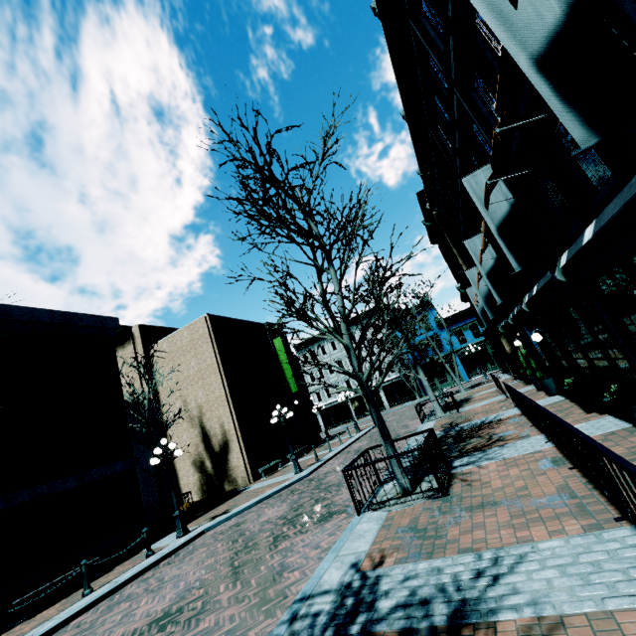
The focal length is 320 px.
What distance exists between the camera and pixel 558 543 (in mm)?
3850

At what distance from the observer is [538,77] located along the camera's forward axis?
3.46m

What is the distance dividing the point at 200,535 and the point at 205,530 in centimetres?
27

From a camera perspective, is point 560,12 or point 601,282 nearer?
point 560,12

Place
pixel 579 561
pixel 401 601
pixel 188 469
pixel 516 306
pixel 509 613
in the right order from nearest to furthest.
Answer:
pixel 509 613 → pixel 579 561 → pixel 401 601 → pixel 516 306 → pixel 188 469

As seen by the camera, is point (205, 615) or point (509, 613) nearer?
point (509, 613)

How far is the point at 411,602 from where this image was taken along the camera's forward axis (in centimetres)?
378

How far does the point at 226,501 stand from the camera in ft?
54.9

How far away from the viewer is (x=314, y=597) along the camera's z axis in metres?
4.65

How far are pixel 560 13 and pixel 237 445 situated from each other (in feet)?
72.3

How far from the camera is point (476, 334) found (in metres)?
38.7

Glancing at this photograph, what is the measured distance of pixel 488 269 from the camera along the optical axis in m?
12.5

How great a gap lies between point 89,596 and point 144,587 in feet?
6.51

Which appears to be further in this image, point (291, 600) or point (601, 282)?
point (601, 282)

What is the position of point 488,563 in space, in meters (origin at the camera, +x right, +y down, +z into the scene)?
(2.12, 3.06, 3.96)

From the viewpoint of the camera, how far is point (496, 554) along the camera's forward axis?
4086 millimetres

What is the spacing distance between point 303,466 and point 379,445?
442 inches

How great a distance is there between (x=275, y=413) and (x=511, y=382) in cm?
1605

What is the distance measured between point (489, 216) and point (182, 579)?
39.2ft

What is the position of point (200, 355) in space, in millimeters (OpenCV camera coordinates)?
(-8425, 2666, 22750)

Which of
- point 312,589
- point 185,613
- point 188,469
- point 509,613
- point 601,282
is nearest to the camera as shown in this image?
point 509,613

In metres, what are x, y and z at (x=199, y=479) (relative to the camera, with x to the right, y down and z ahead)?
(-8.03, 10.92, 21.50)

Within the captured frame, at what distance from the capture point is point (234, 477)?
800 inches
